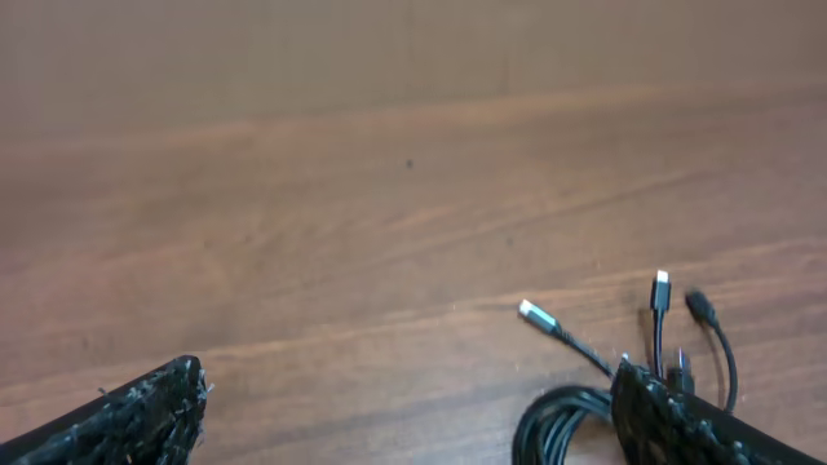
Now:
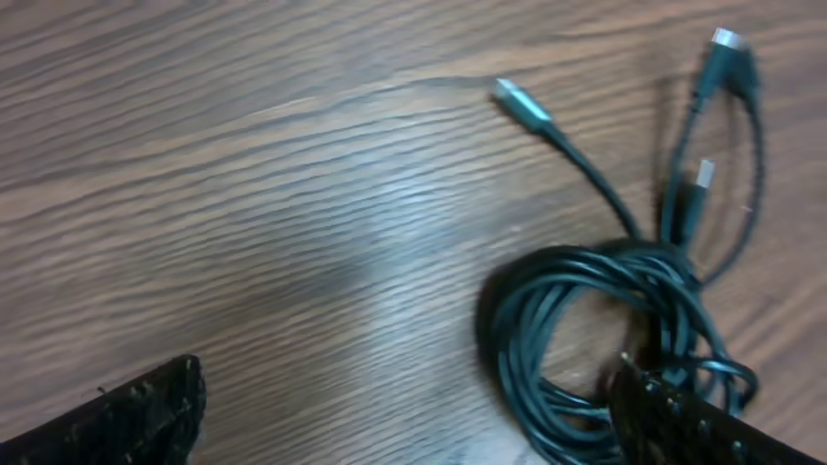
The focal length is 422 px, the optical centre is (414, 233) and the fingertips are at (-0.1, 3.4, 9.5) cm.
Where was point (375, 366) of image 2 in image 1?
out of view
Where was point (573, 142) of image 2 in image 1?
[578, 339]
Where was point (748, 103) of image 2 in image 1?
[711, 323]
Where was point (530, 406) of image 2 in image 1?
out of view
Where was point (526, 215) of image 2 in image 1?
[548, 384]
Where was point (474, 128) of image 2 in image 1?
[509, 331]
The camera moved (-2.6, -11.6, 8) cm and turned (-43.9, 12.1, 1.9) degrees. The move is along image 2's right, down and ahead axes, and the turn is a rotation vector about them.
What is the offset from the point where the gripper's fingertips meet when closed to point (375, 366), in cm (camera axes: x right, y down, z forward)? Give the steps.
Match in image 1: out of view, so can't triangulate
Depth by eye ≈ 17.6 cm
Right of the camera = (x - centre x) · depth / focal length = (375 - 414) · 17.6 / 422 = -1.6 cm
Down from the camera = (y - centre y) · depth / focal length = (366 - 233) · 17.6 / 422 = 5.5 cm
Offset = (right, down, depth) - fingertips = (-1.6, 5.5, 17.6) - (-0.1, 3.4, 9.5) = (-1.5, 2.1, 8.1) cm
Between the fingers? no
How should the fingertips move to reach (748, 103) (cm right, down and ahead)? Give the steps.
Match in image 1: (711, 323)
Lens distortion: small
Without the rotation = (711, 323) rotated by (43.9, -12.1, -1.9) degrees = (621, -30)
Shift in y = -30 - 103 = -133 px
Pixels from centre = -30 - 233 = -263 px
Depth = (focal length · move down - pixels from centre · move ahead) / shift = (422 · (-11.6) - (-263) · 8) / (-133) = (-4895.2 - (-2104)) / (-133) = -2791.2 / (-133) = 21.0 cm
Right of the camera ≈ 16.9 cm
Down from the camera ≈ -6.6 cm
Offset = (right, down, depth) - fingertips = (16.9, -6.6, 21.0) - (-0.1, 3.4, 9.5) = (17.0, -10.0, 11.5) cm
Between the fingers? no
